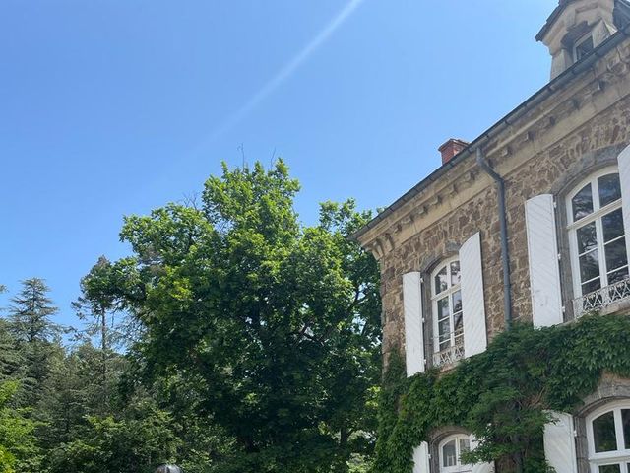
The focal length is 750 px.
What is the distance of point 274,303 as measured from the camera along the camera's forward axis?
2122 cm

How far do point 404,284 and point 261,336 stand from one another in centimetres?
803

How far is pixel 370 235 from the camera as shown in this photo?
15.6m

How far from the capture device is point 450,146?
15.5 metres

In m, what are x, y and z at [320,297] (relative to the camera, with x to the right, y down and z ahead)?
(0.15, 1.71, 21.05)

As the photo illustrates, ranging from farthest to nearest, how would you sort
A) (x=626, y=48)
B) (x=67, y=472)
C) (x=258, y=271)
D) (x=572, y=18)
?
1. (x=67, y=472)
2. (x=258, y=271)
3. (x=572, y=18)
4. (x=626, y=48)

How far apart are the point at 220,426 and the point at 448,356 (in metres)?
11.0

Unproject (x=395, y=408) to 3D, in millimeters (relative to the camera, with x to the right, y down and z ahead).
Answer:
(1492, 3194, 13859)

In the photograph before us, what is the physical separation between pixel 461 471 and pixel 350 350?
31.9 ft

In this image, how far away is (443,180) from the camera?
43.0 feet

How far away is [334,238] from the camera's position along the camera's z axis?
928 inches

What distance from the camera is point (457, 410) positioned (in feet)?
38.3

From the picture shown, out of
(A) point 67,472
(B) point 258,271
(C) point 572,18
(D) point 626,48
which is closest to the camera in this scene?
(D) point 626,48

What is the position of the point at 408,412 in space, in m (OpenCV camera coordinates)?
(1.65, 3.11, 13.19)

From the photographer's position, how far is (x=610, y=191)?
1001 centimetres

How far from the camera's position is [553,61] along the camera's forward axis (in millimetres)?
12398

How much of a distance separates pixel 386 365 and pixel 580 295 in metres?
5.21

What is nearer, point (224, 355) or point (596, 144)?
point (596, 144)

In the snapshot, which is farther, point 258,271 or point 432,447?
point 258,271

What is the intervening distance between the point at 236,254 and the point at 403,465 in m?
9.29

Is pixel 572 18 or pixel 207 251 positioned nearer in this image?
pixel 572 18

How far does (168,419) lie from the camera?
2781 cm

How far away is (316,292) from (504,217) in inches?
384
